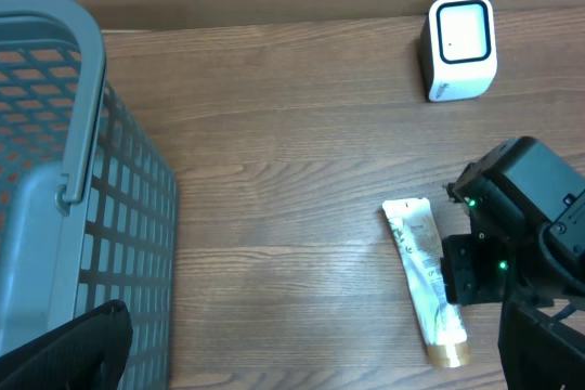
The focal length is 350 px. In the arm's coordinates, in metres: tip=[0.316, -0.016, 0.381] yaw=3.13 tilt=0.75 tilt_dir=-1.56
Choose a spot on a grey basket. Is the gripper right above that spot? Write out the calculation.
Grey basket: pixel (70, 190)
Where the gripper would land: (312, 306)
Error right in the image ≈ -0.158 m
Error up in the image ≈ 0.072 m
Image right, in the arm's axes = (cos(yaw), sin(yaw)) = (cos(3.13), sin(3.13)) = (-1.000, 0.012)
Image up, in the arm's axes = (-sin(yaw), cos(yaw)) = (-0.012, -1.000)
Move = error right × image right + error up × image up = -0.158 × (-1.000, 0.012) + 0.072 × (-0.012, -1.000) = (0.157, -0.074) m
Goal = tip + move = (0.316, -0.016) + (0.157, -0.074) = (0.473, -0.090) m
Length of the move = √(0.157² + (-0.074)²) = 0.174 m
Lined up (within 0.02 m)? 0.174 ≥ 0.02, so no
